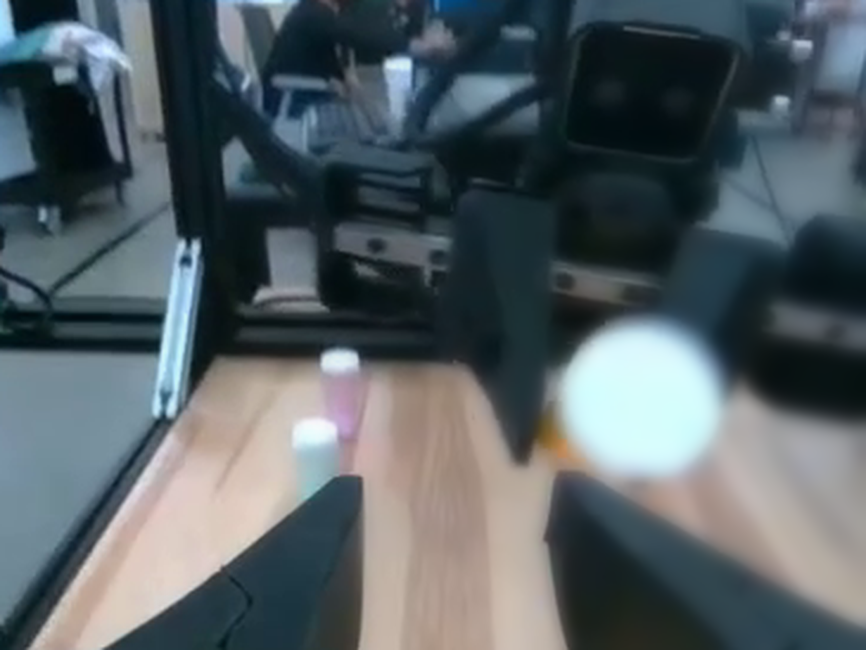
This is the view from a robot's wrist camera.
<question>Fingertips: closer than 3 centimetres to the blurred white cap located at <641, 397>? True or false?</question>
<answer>False</answer>
